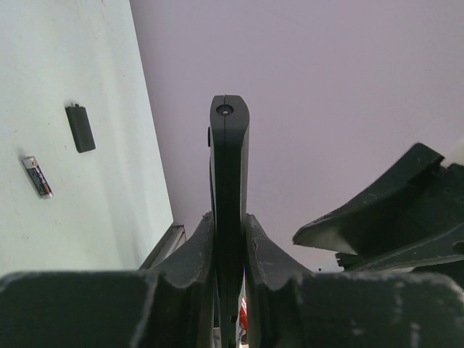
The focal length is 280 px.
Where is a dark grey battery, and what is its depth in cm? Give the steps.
Location: (44, 190)
Edges: (27, 156), (47, 197)
Size in pixels = √((47 − 27)² + (197 − 156)²) = 46 px
True size ≈ 4.2 cm
Distance = focal length × true size / size in pixels = 280 × 4.2 / 46 = 25.6 cm
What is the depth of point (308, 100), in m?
0.737
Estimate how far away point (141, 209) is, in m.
0.524
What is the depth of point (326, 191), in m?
0.779
